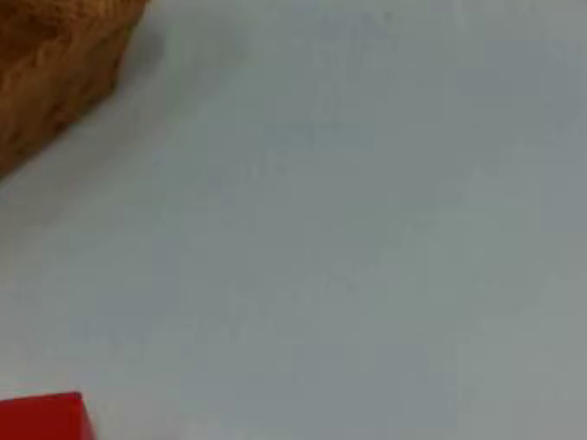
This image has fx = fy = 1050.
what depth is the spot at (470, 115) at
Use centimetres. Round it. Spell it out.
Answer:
Sixty-one centimetres.
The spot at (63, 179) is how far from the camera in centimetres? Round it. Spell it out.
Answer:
Fifty-eight centimetres.
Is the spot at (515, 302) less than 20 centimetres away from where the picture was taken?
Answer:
No.
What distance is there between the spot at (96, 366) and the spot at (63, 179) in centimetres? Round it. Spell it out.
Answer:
Thirteen centimetres.
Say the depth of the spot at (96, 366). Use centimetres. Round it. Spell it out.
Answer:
Forty-nine centimetres.
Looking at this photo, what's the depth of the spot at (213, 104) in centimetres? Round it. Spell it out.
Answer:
Sixty-two centimetres.
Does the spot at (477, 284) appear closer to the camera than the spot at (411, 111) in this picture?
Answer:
Yes.
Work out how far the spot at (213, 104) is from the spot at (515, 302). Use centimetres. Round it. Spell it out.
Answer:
Twenty-two centimetres.
